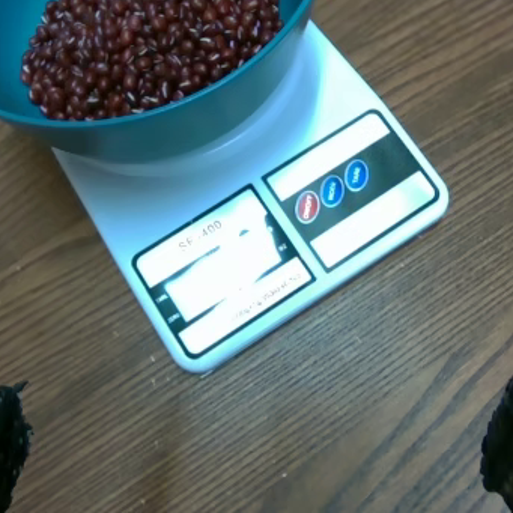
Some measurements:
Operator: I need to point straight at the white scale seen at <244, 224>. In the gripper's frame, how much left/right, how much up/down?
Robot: left 0.010 m; down 0.022 m
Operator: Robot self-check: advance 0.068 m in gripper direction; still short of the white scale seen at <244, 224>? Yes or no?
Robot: yes
